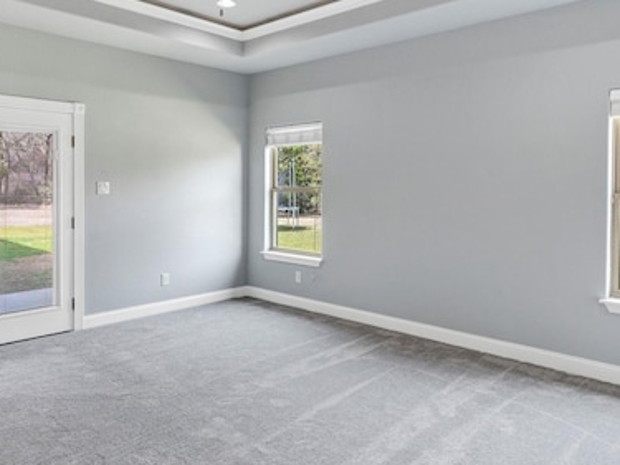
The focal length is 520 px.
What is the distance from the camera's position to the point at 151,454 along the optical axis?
274 cm

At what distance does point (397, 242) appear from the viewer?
194 inches

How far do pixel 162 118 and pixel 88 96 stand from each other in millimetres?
806

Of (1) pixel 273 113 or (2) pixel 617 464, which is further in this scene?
(1) pixel 273 113

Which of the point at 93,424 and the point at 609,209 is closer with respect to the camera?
the point at 93,424

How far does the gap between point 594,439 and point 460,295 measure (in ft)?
5.51

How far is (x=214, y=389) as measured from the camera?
11.6 feet

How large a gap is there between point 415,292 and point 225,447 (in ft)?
8.29

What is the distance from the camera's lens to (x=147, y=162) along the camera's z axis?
5.26 meters

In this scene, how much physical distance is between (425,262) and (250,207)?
95.5 inches

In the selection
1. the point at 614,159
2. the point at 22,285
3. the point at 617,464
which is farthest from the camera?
the point at 22,285

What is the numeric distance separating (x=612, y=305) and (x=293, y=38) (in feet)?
11.3

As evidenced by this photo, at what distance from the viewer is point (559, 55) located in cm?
382

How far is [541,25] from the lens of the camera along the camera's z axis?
153 inches

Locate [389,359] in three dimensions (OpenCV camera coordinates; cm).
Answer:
(62, 99, 418)

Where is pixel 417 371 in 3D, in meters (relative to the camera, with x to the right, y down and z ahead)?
(0.79, 1.01, 3.95)

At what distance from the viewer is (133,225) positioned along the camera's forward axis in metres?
5.20

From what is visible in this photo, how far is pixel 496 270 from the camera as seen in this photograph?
4291mm

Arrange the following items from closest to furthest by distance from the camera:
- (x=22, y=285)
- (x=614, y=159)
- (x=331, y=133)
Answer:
(x=614, y=159) < (x=22, y=285) < (x=331, y=133)

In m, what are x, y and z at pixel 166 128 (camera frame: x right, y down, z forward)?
(-1.53, -1.11, 5.37)

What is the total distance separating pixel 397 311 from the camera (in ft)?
16.3

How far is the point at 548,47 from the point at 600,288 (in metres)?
1.81

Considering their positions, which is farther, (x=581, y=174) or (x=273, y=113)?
(x=273, y=113)
